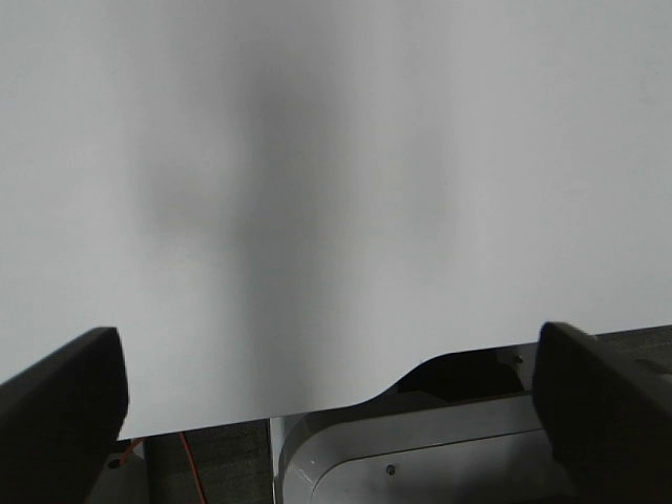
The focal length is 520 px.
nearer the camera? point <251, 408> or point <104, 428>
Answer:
That's point <104, 428>.
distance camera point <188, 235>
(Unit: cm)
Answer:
About 26.4 centimeters from the camera.
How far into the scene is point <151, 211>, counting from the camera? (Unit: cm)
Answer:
25.8 centimeters from the camera.
